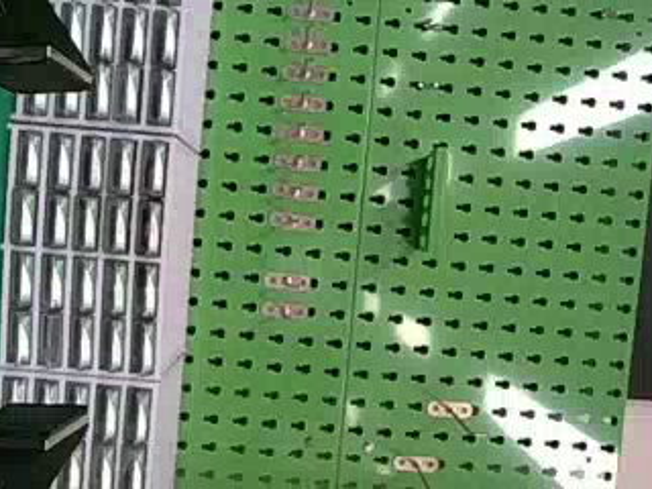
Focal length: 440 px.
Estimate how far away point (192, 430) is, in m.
0.752
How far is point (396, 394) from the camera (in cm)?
75.7
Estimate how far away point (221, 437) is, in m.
0.753
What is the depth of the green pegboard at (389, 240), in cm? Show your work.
Physical size ~ 76.2 cm
Edges: (199, 227), (640, 259)
Size in the image = sqrt((640 - 199)**2 + (259 - 227)**2) = 442 px
Depth = focal length * physical size / size in the image = 440 * 76.2 / 442 = 75.9 cm
